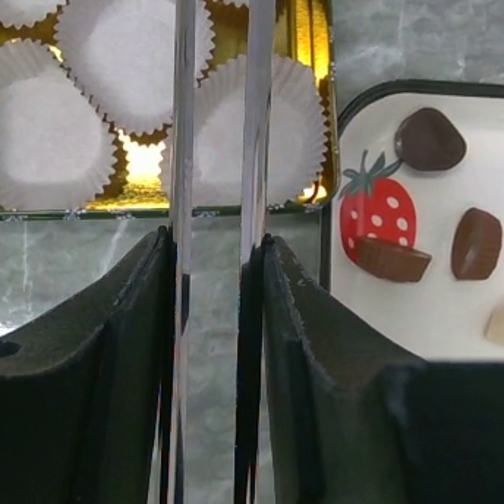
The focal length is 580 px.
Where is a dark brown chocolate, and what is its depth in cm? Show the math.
Location: (387, 261)
Endpoints: (356, 251), (424, 271)
Apparent size = √((424 - 356)² + (271 - 251)²) = 71 px
Physical size ≈ 3.4 cm
Depth = focal length · physical size / apparent size = 580 · 3.4 / 71 = 27.8 cm
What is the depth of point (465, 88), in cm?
29.2
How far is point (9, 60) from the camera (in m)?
0.268
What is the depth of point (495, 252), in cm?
28.1
